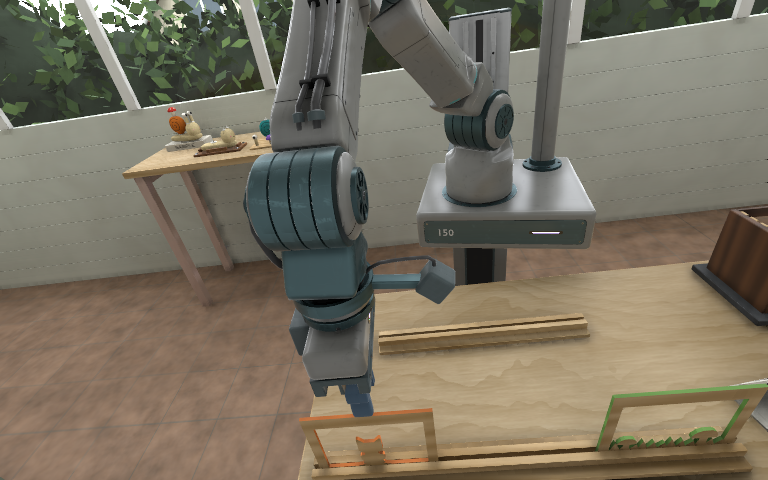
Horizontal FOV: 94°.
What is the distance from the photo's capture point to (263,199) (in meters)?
0.228

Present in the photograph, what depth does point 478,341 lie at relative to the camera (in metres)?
0.608

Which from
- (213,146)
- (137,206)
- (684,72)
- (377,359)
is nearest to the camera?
(377,359)

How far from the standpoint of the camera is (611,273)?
2.343 ft

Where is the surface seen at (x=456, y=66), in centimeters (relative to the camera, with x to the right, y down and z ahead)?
(11.5, -27.5, 57.1)

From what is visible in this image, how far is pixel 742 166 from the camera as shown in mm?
2075

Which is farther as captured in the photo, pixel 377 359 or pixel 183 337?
pixel 183 337

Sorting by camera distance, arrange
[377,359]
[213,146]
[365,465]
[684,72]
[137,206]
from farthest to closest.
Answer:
[137,206], [684,72], [213,146], [377,359], [365,465]

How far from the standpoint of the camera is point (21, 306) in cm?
239.6

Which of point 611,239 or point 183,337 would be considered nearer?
point 183,337

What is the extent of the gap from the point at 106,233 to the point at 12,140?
0.675 meters

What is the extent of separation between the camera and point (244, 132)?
2.001 metres

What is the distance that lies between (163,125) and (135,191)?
0.500 metres

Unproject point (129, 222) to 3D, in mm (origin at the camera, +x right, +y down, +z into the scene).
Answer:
(-1635, -112, 2314)

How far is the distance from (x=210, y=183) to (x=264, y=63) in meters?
0.789

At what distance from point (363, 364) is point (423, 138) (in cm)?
187.0

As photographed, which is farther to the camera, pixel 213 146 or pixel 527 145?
pixel 527 145

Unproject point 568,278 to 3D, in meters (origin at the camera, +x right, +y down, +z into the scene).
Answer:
(0.368, 0.077, 0.719)

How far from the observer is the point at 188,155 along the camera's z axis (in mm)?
1761

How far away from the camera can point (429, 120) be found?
1956 millimetres

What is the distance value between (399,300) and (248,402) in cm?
113.8

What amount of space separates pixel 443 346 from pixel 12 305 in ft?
10.429

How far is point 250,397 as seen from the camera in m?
1.538
